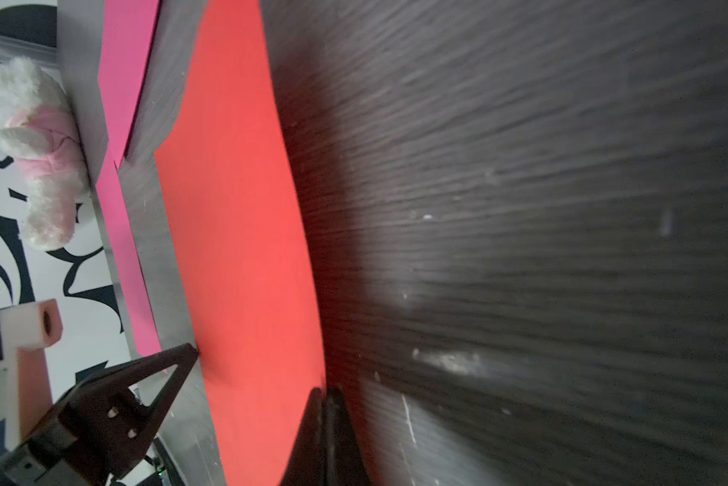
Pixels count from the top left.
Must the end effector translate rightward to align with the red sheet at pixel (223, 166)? No.
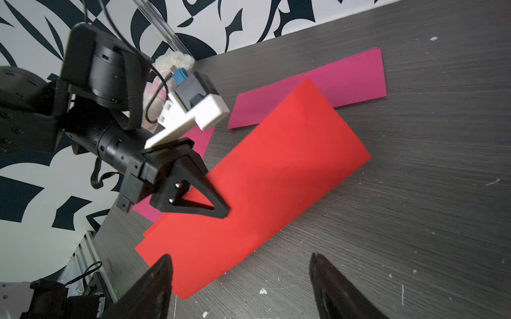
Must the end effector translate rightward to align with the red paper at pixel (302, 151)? Yes.
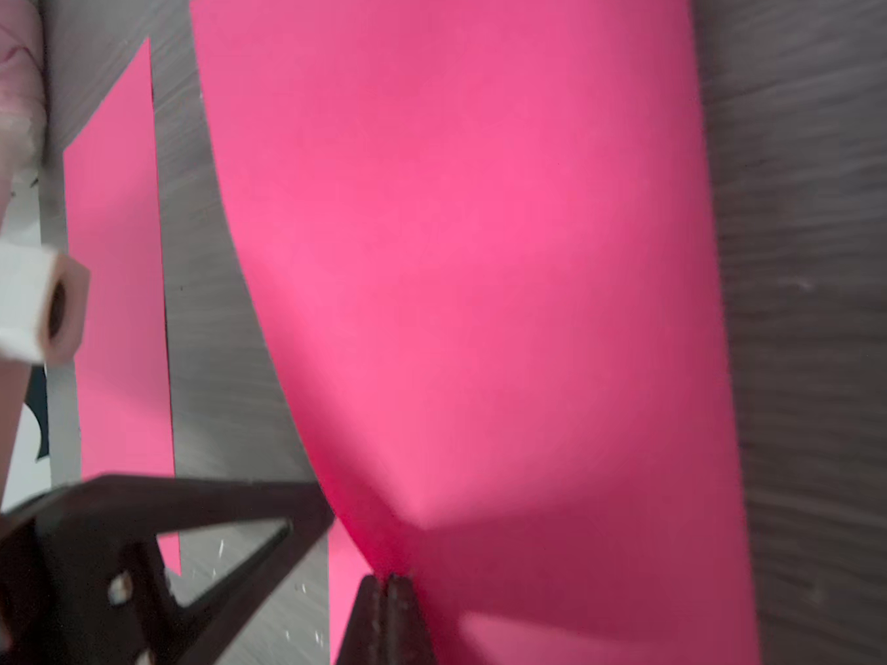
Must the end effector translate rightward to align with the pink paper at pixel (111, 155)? No.
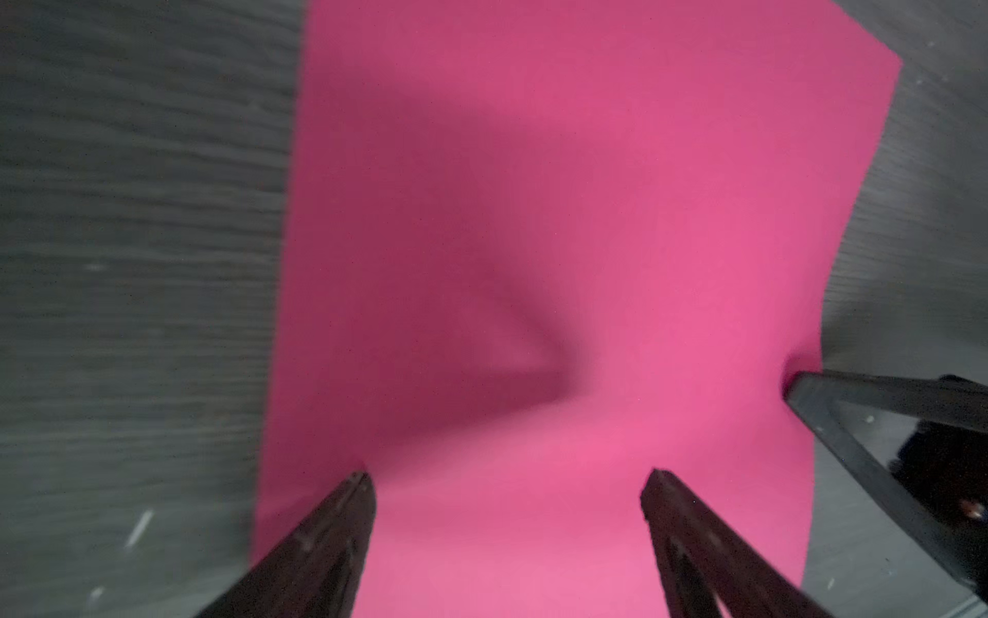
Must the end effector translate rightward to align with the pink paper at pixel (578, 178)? Yes.
